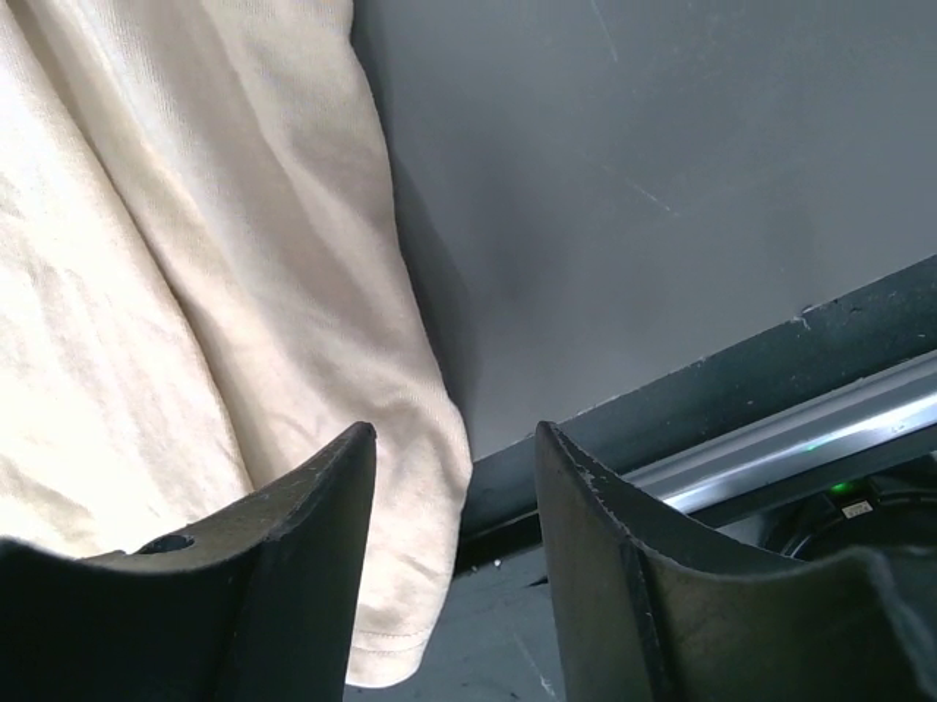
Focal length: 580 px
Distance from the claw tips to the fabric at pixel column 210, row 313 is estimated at 92 mm.
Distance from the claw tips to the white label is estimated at 121 mm.
